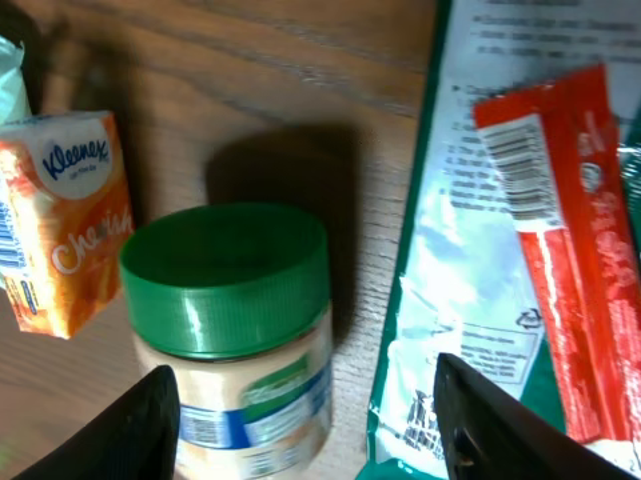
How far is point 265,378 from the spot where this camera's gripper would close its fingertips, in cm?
3.0

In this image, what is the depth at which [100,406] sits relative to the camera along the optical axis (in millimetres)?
248

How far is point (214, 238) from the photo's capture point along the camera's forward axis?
13.2 cm

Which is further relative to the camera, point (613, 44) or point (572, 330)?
point (572, 330)

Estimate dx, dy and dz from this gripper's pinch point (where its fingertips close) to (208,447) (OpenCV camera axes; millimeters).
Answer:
(-28, 29, 34)

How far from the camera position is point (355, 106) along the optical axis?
14.3 cm

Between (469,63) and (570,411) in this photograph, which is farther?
(570,411)

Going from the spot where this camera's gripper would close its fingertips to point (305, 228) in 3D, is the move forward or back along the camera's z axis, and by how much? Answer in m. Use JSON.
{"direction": "forward", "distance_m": 0.042}

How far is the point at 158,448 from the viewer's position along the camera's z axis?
82 mm

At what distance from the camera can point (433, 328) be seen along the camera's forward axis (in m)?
0.159

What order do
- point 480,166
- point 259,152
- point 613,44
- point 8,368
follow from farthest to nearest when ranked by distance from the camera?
point 8,368
point 259,152
point 480,166
point 613,44

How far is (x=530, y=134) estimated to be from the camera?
0.119 meters

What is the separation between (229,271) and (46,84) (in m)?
0.121

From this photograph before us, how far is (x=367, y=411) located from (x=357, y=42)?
0.144m

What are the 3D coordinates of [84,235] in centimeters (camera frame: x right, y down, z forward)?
(-8.4, -0.2, 14.9)

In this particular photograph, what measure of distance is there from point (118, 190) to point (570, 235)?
15.5cm

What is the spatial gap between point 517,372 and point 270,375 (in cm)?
9.2

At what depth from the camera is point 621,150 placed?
0.385 feet

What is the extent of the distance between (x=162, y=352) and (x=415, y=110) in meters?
0.107

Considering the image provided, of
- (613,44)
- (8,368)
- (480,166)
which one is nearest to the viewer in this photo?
(613,44)

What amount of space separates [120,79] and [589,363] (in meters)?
0.188

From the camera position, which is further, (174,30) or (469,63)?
(174,30)

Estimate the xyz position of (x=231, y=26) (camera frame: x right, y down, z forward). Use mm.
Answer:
(-30, -71, 141)

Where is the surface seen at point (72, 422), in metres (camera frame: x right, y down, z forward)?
(-0.156, 0.115, 0.263)

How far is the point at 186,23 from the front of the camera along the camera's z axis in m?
0.144

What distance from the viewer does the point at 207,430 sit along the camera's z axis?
0.415ft

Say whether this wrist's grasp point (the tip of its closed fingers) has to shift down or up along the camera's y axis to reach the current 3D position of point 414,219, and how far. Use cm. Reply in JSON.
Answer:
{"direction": "up", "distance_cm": 4.1}
